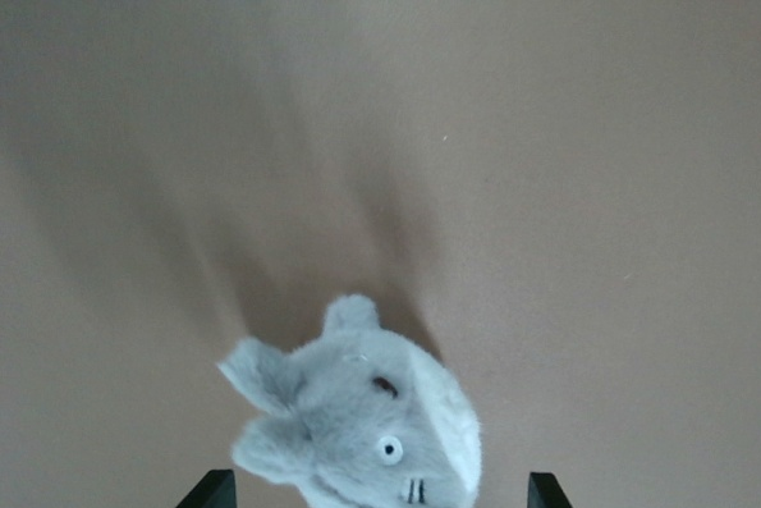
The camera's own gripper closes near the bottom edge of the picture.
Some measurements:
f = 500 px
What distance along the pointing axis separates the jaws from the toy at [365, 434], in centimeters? 0.9 centimeters
